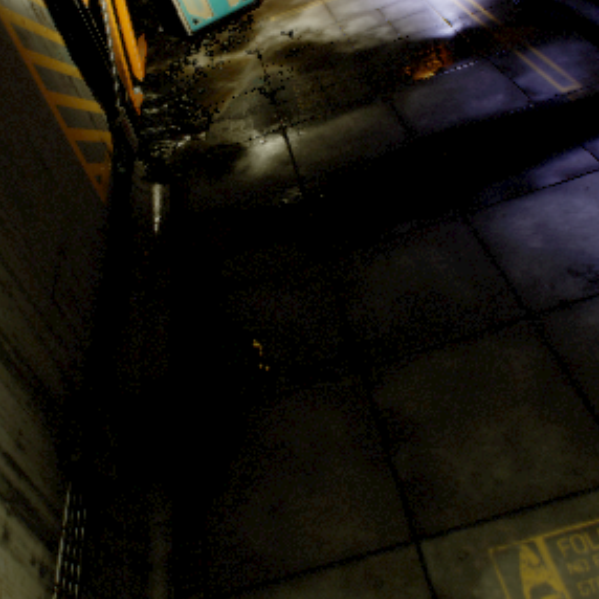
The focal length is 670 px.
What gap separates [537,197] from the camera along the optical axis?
22.8 ft

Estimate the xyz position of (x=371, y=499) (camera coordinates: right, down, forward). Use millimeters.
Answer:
(493, 1372, 5298)

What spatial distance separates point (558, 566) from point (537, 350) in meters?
1.65

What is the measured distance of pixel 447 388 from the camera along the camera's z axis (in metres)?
5.75

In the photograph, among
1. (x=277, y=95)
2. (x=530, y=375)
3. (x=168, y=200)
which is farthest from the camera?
(x=277, y=95)

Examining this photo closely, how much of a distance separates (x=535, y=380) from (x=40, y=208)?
426 cm

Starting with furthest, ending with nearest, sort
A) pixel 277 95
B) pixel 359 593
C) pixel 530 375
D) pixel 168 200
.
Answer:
pixel 277 95 > pixel 168 200 > pixel 530 375 > pixel 359 593

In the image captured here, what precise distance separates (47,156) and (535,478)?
4.79 meters

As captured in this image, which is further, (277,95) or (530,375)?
(277,95)

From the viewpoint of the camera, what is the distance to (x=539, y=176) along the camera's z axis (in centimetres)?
716

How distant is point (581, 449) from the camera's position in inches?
202

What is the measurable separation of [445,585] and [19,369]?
10.1ft

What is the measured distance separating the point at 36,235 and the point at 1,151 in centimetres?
74

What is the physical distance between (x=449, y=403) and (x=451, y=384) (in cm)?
18

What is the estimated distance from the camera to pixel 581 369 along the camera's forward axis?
5.54 meters

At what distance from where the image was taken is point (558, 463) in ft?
16.8

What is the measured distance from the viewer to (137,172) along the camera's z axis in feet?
29.6

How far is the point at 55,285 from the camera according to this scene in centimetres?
549

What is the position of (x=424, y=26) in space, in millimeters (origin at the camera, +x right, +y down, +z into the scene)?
(2011, -4442, 10358)

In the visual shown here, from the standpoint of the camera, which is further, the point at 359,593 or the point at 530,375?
the point at 530,375

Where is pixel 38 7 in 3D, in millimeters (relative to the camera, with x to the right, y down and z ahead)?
(-2946, -3285, 6864)

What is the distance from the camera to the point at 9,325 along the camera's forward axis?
4577 mm
